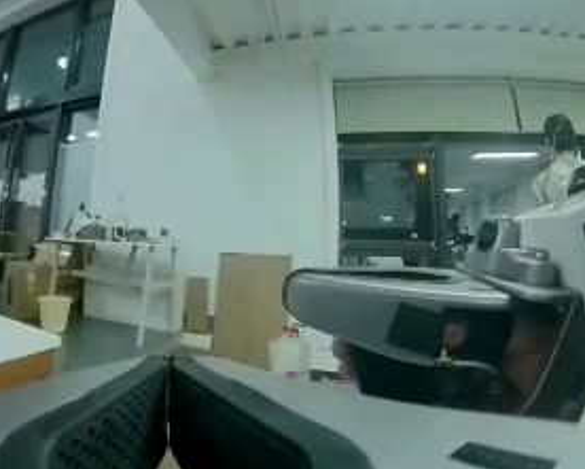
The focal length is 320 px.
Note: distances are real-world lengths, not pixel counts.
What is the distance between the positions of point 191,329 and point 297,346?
1010mm

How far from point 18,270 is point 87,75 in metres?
2.825

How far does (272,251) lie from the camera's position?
274.6 cm

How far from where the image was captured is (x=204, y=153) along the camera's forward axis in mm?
2805

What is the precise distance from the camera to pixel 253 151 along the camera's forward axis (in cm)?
279.3

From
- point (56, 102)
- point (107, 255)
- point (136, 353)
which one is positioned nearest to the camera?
point (136, 353)

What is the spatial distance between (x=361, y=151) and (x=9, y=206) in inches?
175.28

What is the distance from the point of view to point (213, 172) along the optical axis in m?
2.795

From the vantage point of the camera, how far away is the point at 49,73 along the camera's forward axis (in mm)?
3327

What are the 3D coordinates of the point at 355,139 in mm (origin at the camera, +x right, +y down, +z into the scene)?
(602, -860, 3011)

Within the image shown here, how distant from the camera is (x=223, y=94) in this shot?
281.9 cm

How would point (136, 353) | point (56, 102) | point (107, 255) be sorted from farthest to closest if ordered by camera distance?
point (56, 102), point (107, 255), point (136, 353)

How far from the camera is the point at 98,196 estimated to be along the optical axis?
2815 mm

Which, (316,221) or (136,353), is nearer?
(136,353)

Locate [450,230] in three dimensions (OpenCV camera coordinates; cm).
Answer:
(140.2, -1.8, 294.5)

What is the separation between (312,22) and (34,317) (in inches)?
140.06

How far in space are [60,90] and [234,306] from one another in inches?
145.30

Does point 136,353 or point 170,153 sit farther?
point 170,153

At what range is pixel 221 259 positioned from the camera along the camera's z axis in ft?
8.921

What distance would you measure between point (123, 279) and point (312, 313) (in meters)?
2.783

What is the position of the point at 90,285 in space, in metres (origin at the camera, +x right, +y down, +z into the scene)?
(-1.851, 0.538, 2.585)

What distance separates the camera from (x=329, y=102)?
2.783 metres
